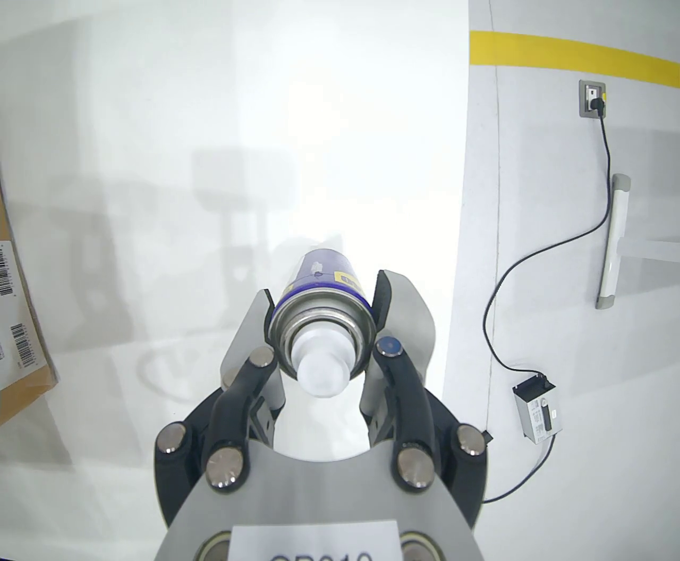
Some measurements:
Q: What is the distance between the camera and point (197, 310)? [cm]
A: Roughly 19.8 centimeters.
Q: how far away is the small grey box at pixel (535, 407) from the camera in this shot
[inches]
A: Roughly 35.6 inches.
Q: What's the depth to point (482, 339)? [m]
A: Roughly 0.876 meters.
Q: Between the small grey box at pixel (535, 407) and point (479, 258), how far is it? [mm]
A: Roughly 606 millimeters.
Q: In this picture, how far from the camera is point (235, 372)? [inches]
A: Roughly 3.4 inches.
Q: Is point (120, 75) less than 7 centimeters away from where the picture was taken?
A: No.
